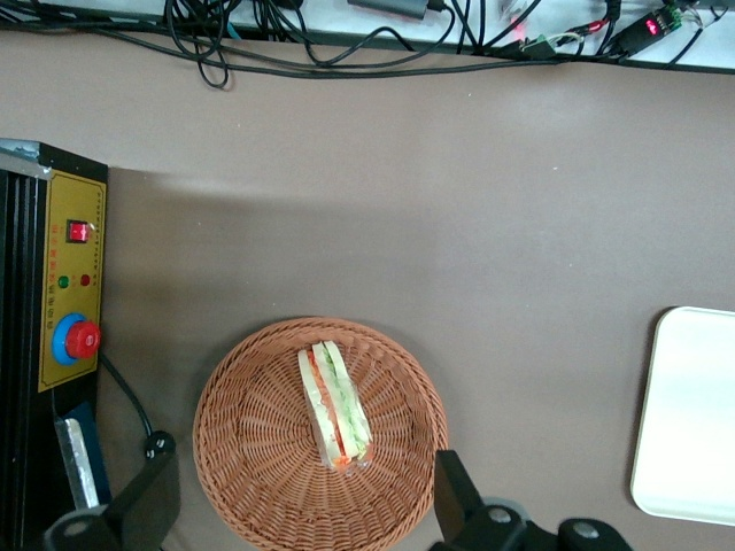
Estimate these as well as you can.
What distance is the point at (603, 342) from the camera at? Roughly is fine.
559 mm
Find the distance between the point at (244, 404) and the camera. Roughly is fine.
539 mm
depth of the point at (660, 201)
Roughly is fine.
556 mm
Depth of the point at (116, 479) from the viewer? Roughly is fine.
560 mm
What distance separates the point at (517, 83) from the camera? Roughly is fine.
554 mm
